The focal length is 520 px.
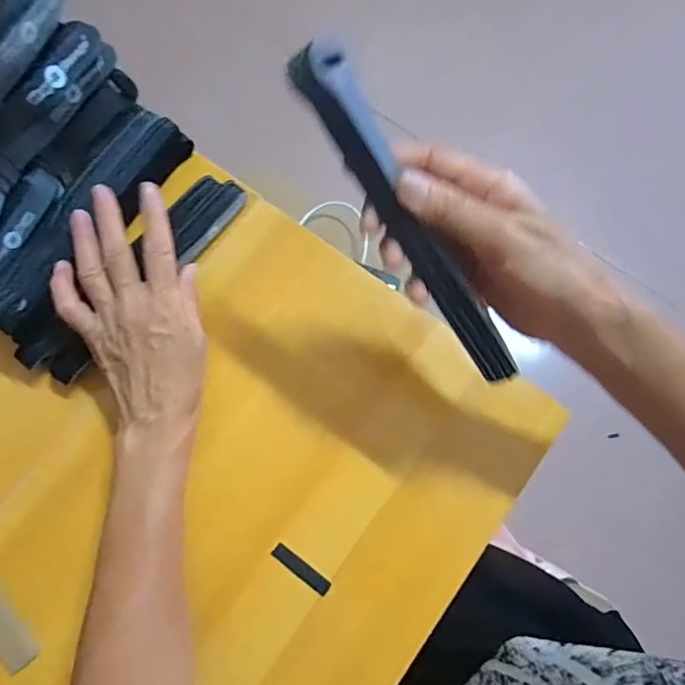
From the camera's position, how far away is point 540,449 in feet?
1.24

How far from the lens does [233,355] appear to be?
395 mm

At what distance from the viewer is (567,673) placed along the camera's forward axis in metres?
0.31

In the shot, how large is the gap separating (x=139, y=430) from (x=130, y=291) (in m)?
0.09

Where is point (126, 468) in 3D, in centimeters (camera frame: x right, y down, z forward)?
(-13.7, 8.0, 32.7)

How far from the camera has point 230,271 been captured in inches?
16.01

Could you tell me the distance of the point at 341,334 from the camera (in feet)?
1.32

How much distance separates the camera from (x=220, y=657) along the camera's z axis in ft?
1.12

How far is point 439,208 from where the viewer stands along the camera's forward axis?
0.26m

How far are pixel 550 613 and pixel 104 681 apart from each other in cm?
39.3

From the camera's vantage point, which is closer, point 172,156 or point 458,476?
point 458,476

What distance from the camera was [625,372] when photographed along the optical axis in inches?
10.86

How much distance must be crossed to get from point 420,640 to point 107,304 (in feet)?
1.02

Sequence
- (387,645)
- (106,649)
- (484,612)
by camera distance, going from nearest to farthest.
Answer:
(106,649), (387,645), (484,612)

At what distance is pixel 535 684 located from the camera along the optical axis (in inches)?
12.69

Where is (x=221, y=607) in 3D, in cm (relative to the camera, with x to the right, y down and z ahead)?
(-8.3, 18.3, 35.2)

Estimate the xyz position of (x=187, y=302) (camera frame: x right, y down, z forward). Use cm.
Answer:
(-11.1, -2.8, 37.2)

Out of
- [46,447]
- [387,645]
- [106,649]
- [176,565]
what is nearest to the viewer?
[106,649]

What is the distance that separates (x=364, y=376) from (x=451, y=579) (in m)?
0.16

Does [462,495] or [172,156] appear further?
[172,156]

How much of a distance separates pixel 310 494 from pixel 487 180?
246mm

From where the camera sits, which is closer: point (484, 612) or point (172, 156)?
point (172, 156)

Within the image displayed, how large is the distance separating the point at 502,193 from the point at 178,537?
0.908 ft
